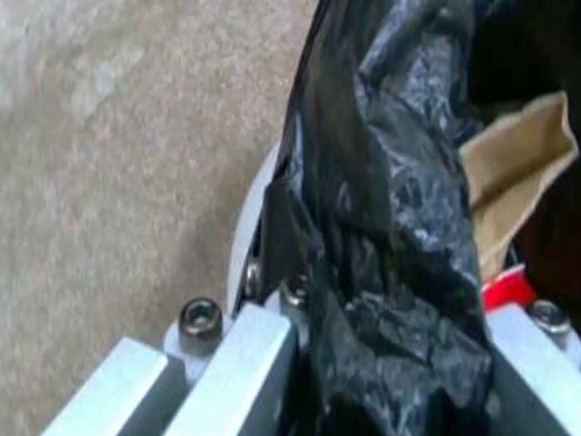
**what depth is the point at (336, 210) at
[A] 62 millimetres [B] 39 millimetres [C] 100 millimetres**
C

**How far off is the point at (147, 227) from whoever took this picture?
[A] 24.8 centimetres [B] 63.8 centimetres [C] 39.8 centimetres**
C

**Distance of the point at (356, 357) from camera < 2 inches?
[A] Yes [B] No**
B

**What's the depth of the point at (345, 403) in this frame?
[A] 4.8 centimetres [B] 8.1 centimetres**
B

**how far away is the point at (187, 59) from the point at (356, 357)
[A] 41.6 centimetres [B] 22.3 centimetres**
A

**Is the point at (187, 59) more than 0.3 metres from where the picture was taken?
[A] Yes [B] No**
A

